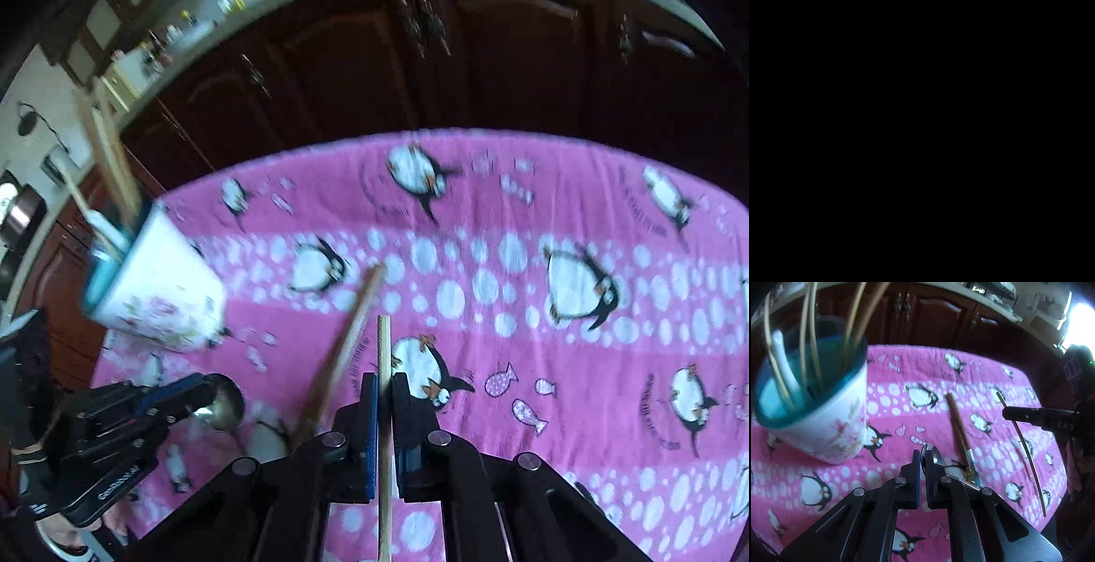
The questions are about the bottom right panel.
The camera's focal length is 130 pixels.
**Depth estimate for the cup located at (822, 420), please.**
~6.5 cm.

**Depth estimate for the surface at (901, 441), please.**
~17.7 cm.

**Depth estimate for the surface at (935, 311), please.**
~49.9 cm.

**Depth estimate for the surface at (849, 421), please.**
~9.4 cm.

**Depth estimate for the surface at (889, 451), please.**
~16.5 cm.

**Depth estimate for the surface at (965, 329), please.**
~61.5 cm.

